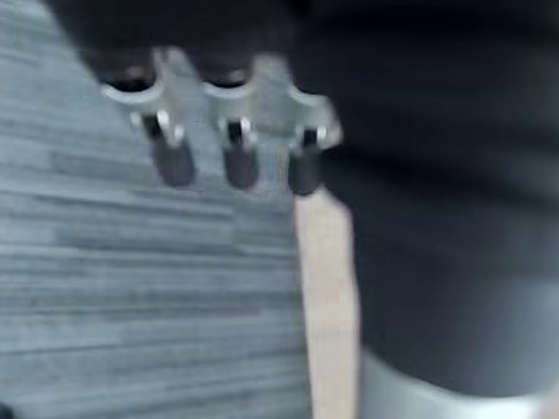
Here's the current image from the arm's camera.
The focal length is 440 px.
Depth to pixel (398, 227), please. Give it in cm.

5.0 centimetres

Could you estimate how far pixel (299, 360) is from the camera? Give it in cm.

68.1 centimetres

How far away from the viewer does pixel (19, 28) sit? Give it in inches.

24.7 inches

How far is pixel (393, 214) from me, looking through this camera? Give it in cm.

5.0 centimetres

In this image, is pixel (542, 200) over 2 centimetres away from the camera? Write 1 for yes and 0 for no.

1

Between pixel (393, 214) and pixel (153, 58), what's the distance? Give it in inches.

2.5 inches

